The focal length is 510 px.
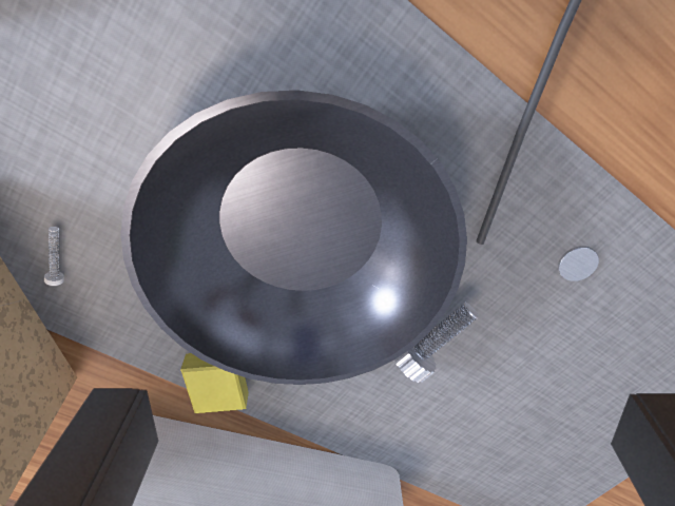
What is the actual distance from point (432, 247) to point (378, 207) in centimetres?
3.0

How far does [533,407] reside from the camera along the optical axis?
0.294 meters

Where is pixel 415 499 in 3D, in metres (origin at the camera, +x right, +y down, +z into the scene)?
(0.052, 0.164, 0.338)

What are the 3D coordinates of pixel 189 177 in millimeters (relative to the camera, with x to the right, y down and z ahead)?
(-57, -29, 199)

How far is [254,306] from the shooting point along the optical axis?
237mm

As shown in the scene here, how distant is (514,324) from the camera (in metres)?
0.261

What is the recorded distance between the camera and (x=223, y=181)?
21.0 centimetres

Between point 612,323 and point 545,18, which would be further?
point 612,323

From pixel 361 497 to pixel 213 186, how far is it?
7.71 inches

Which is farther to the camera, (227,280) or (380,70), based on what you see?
(227,280)

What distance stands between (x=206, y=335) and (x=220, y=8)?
13.0cm

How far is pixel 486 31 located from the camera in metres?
0.188

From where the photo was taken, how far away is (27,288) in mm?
242

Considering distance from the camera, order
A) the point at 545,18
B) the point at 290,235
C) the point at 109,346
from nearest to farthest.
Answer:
the point at 545,18 < the point at 290,235 < the point at 109,346

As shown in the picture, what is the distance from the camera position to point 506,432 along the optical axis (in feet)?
0.999

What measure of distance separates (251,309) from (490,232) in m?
0.115

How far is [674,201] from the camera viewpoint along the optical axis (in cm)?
22.7
